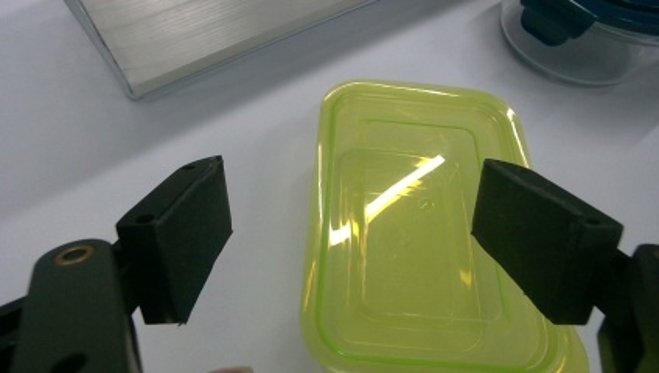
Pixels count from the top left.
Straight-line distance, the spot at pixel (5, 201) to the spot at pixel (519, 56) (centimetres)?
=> 38.8cm
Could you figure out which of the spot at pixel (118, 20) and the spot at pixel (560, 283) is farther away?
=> The spot at pixel (118, 20)
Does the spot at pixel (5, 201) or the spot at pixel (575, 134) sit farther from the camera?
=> The spot at pixel (575, 134)
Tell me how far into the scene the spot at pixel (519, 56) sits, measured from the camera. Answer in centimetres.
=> 28.8cm
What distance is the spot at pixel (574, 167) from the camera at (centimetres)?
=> 23.5cm
